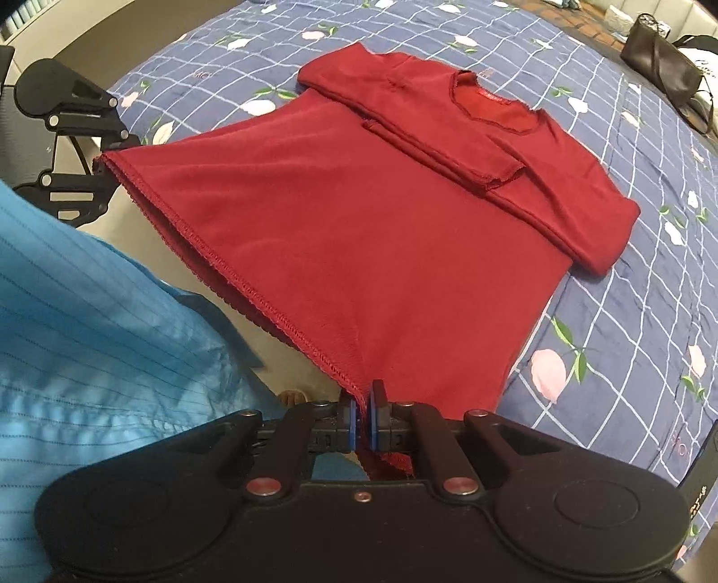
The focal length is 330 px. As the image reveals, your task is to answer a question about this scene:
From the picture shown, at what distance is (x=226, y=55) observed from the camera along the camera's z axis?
1.532ft

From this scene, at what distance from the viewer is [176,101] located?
16.30 inches

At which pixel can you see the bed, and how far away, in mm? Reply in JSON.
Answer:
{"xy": [628, 314], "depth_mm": 302}

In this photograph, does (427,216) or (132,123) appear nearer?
(427,216)

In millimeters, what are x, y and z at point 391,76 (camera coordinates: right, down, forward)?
(39, -337, 401)

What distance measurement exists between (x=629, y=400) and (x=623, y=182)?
1.097 ft

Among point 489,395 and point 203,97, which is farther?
point 203,97

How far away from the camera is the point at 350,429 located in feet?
0.314

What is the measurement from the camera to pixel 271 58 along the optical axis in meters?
0.457

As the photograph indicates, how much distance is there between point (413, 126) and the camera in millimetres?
368

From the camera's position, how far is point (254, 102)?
15.95 inches

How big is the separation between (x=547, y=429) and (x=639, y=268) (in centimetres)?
25.7

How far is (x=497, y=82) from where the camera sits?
44.4 centimetres

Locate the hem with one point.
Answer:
[216, 265]

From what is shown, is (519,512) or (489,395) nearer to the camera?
(519,512)

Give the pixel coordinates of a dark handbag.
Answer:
(660,67)

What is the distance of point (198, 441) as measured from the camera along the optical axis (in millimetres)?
71

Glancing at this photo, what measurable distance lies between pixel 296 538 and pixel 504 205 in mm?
368

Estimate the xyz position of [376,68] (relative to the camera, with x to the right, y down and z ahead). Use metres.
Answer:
(0.018, -0.360, 0.411)
